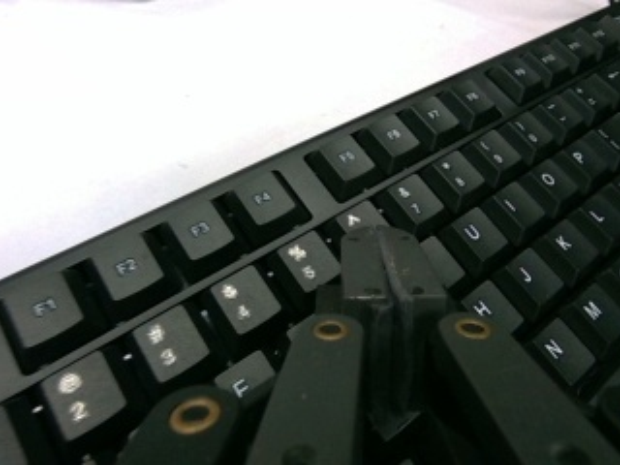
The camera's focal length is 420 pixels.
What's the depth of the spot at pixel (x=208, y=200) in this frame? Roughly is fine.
11 cm from the camera.
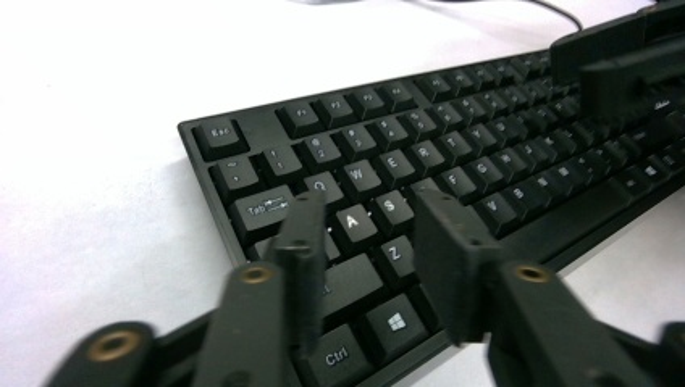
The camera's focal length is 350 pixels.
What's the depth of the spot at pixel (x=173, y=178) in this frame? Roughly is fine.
15 cm from the camera.
